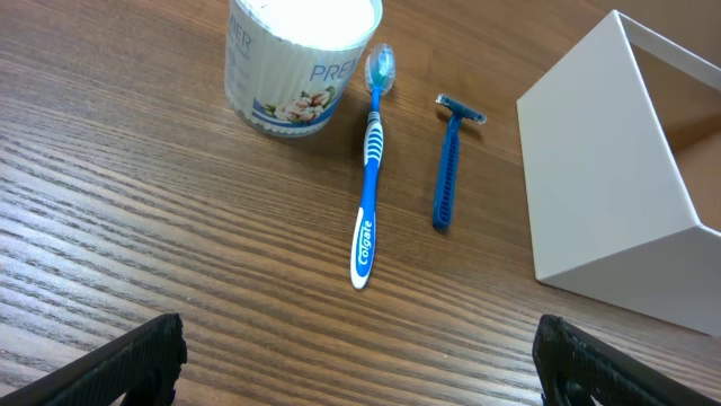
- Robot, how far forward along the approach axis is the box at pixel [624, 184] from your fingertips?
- roughly 5.0 in
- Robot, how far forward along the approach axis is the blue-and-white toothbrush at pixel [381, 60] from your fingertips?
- roughly 8.7 in
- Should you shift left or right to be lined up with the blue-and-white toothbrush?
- right
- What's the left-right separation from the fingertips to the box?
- 6.2 in to the right
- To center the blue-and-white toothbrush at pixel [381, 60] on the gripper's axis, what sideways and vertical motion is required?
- 0.6 in to the right, 1.9 in up
